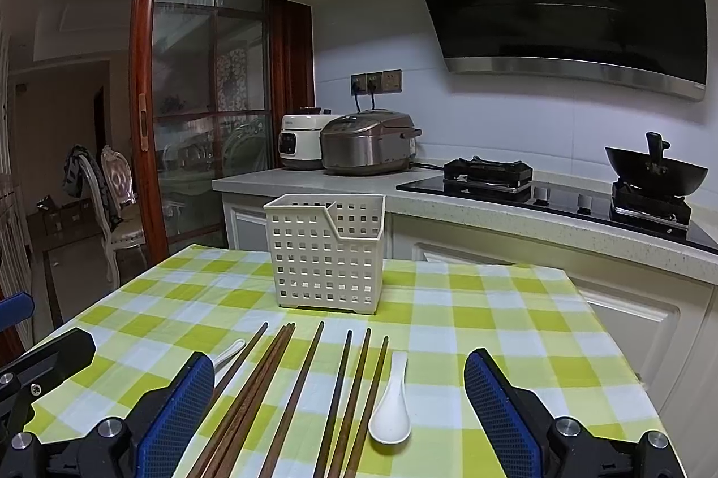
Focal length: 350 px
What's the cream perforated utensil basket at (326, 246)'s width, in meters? about 0.149 m
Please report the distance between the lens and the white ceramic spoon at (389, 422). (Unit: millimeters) about 258 mm
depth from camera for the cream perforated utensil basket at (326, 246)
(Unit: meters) about 0.445 m
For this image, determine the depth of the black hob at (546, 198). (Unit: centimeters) about 64.2 cm
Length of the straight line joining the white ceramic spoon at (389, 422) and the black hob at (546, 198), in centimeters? about 61.5 cm
